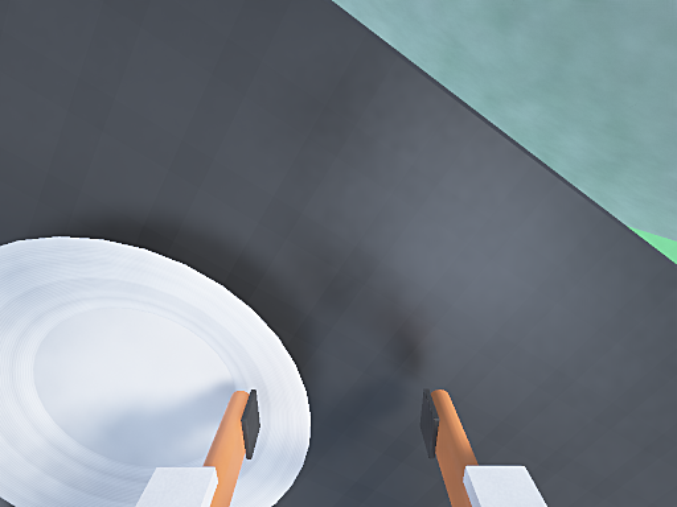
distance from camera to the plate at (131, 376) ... 160mm
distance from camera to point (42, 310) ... 143mm
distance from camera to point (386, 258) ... 143mm
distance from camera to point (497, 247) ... 142mm
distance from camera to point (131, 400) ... 165mm
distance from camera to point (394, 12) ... 526mm
